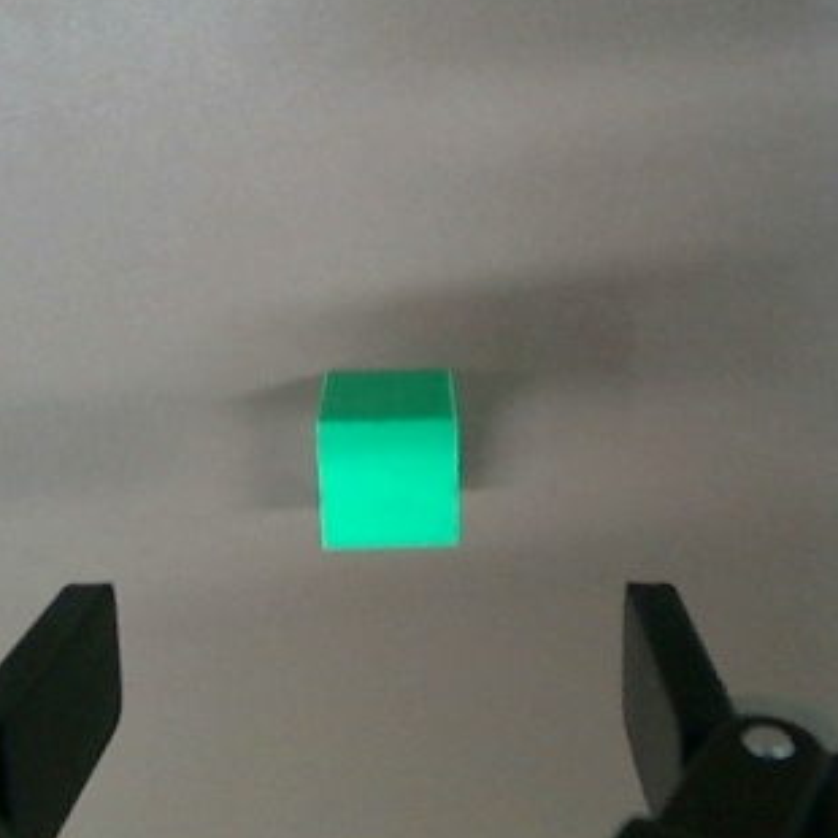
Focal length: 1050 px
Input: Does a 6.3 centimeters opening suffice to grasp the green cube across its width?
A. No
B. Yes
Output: B.
